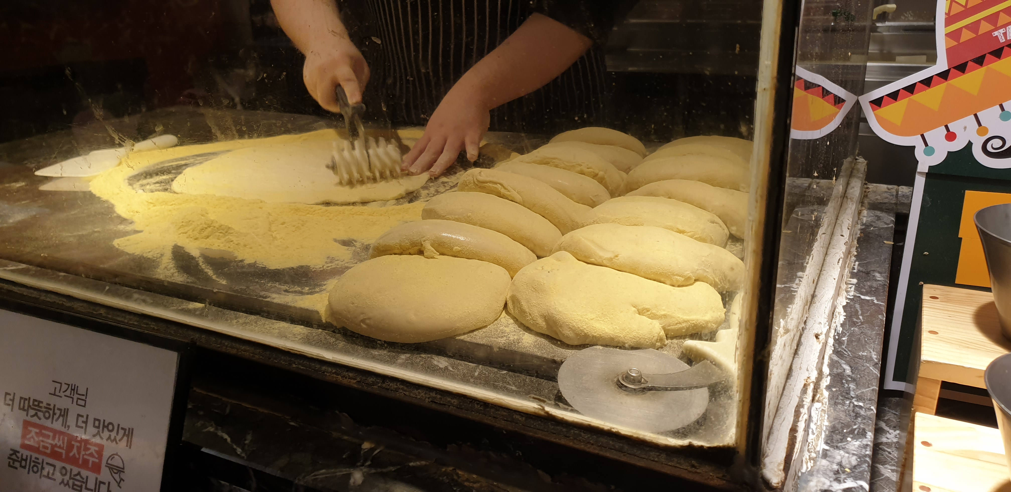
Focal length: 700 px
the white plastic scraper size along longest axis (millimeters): 232
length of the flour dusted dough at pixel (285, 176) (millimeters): 334
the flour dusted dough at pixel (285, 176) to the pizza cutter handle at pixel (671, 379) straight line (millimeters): 577
